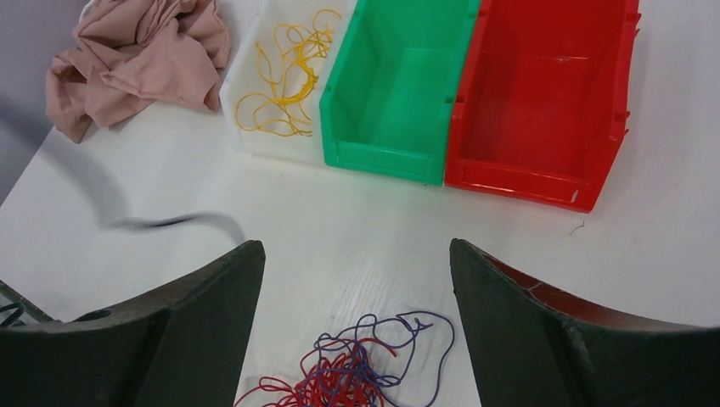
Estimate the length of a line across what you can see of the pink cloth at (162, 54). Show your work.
True span ~ 27.1 cm
Endpoints: (46, 81), (228, 39)
Apparent span = sqrt((228 - 46)**2 + (81 - 39)**2) = 187 px
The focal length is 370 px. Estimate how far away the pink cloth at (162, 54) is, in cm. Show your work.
Depth = focal length * true span / apparent span = 370 * 27.1 / 187 = 53.6 cm
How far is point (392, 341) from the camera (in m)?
0.33
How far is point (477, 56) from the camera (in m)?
0.31
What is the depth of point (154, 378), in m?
0.07
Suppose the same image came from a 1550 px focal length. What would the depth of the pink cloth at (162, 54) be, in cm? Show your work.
Depth = focal length * true span / apparent span = 1550 * 27.1 / 187 = 224.6 cm
